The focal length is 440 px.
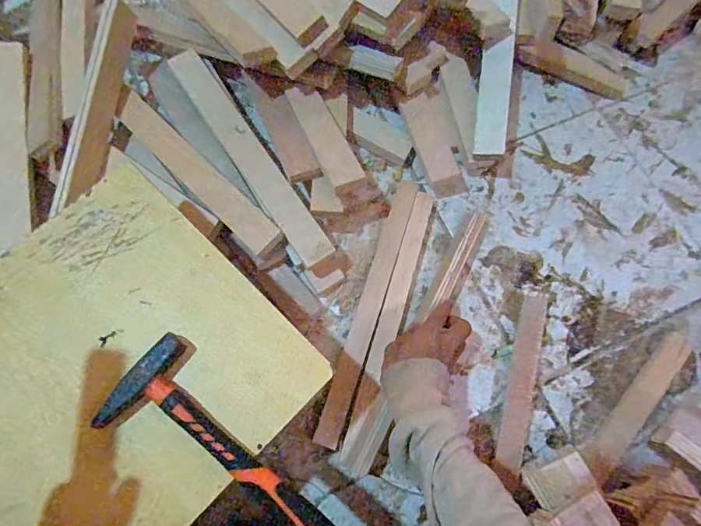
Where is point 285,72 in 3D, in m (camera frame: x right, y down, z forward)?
(-0.079, -0.230, 0.533)

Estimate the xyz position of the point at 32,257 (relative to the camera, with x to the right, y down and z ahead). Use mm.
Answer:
(-299, -5, 415)

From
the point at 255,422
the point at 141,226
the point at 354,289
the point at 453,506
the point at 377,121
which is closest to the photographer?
the point at 453,506

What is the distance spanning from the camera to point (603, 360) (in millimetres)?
537

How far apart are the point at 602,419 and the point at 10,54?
86.9cm

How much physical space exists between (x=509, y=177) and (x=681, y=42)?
37.7 cm

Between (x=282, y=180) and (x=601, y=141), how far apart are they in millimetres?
460

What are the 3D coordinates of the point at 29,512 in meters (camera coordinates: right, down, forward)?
(-0.259, 0.201, 0.355)

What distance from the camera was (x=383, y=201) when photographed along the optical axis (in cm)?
60.3

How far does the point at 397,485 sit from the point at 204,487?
8.76 inches

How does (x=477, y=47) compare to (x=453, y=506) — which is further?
(x=477, y=47)

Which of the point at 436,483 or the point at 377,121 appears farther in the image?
the point at 377,121

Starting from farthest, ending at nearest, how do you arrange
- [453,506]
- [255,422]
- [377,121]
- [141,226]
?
[377,121] → [141,226] → [255,422] → [453,506]

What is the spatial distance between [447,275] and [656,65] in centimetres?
49.1

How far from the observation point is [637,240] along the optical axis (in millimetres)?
584

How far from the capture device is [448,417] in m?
0.376

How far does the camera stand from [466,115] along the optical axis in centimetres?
58.6

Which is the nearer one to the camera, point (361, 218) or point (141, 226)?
point (141, 226)

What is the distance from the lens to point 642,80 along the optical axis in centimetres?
66.5

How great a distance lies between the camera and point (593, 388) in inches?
20.70

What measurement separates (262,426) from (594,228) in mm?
492

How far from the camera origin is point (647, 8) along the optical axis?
25.30 inches

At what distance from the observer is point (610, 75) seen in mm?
648
